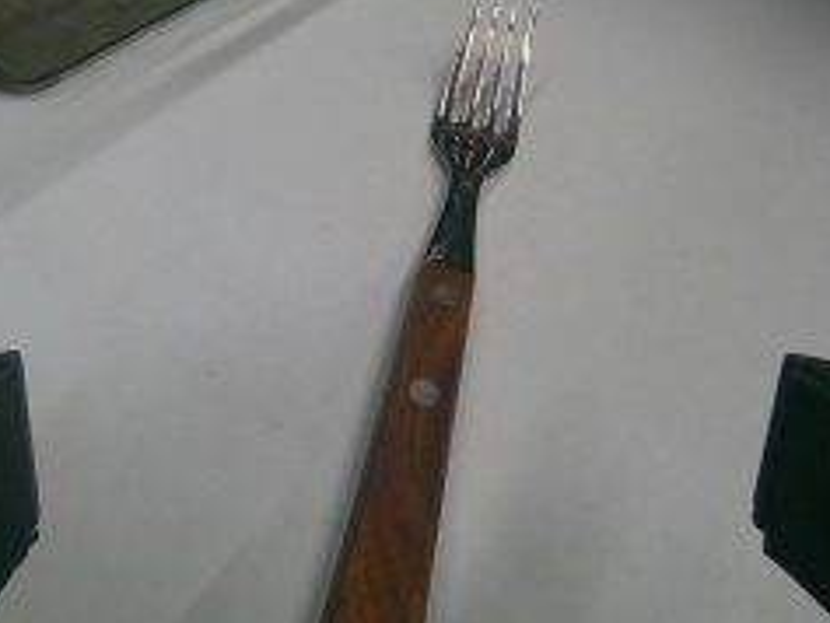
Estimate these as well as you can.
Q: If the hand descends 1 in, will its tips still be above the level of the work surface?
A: Yep.
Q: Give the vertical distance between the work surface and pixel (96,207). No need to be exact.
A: Its height is 0 in.
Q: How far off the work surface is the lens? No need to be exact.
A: The camera is at 5 in.
